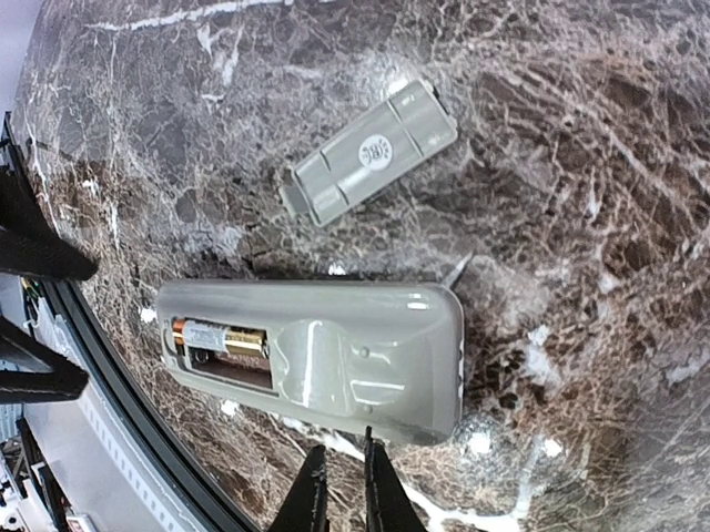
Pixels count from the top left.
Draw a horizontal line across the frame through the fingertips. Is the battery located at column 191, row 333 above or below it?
above
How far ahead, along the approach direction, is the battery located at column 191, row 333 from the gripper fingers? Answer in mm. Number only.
47
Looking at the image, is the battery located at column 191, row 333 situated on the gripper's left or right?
left
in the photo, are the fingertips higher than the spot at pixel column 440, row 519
yes
